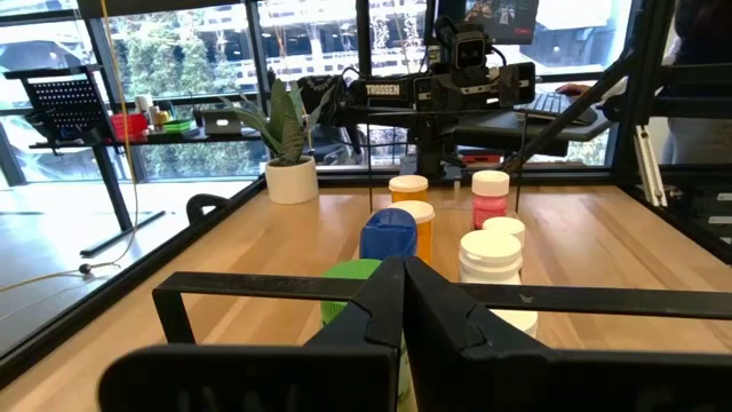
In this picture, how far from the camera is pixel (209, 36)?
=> 292 cm
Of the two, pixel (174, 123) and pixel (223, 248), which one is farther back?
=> pixel (174, 123)
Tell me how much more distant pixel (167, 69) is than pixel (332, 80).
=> 228 cm
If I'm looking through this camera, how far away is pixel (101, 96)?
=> 208 cm
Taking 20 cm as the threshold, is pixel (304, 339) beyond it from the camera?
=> yes
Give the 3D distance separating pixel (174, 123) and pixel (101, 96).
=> 39 cm
